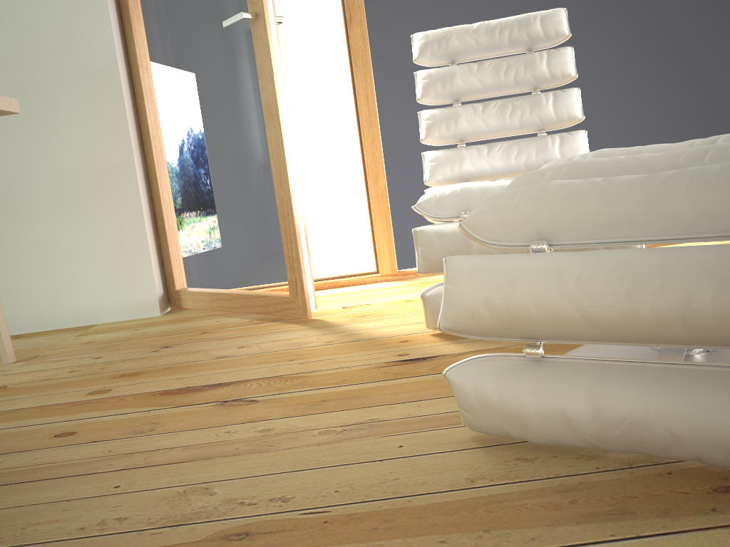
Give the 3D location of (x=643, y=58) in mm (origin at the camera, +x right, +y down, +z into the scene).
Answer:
(1183, -836, 2685)

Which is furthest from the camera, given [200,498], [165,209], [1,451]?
[165,209]

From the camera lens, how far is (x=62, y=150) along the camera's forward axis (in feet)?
8.42

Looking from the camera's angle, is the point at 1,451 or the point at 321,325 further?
the point at 321,325

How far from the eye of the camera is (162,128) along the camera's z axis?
2569 mm

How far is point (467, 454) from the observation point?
0.97m

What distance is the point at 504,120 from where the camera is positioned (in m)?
2.20

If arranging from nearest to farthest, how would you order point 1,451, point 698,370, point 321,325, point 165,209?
point 698,370 → point 1,451 → point 321,325 → point 165,209

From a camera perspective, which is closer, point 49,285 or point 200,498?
point 200,498

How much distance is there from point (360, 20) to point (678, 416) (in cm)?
224

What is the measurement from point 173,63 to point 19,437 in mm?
1574

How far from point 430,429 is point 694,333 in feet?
1.55

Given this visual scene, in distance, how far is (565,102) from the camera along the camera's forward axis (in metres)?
2.16

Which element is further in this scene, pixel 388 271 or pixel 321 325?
pixel 388 271

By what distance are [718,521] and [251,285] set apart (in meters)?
1.81

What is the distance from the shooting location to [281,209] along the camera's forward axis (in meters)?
2.10

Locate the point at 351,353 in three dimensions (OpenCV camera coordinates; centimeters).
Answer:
(-3, 26, 165)

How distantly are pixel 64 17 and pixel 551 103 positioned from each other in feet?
6.28

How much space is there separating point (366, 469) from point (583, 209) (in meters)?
0.51

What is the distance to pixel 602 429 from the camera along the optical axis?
848mm

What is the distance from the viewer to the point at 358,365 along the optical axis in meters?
1.53

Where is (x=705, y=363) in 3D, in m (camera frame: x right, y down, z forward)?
(0.44, 0.14, 0.81)

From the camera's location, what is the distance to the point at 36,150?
8.42 feet
